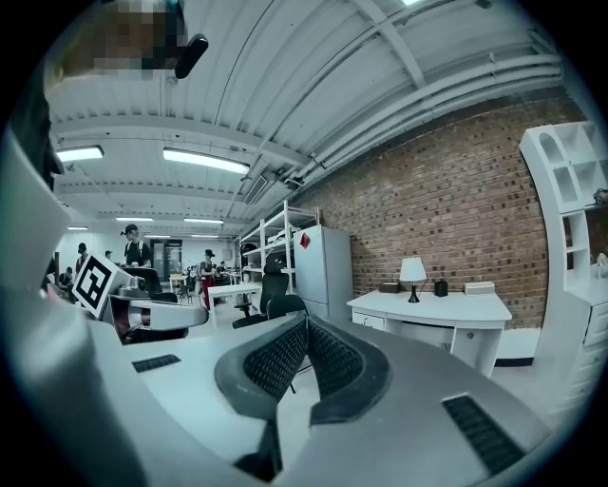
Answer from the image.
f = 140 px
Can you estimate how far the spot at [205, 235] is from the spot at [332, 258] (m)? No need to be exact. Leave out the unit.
4.8
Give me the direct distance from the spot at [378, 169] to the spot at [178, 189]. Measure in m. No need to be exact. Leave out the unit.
3.8
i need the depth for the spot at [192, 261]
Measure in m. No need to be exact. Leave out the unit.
4.4
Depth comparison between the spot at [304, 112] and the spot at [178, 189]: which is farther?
spot at [178, 189]
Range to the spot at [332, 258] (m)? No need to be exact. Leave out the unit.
1.5
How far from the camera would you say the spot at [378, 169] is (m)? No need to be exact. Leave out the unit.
1.5
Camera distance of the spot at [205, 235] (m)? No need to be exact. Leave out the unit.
4.4
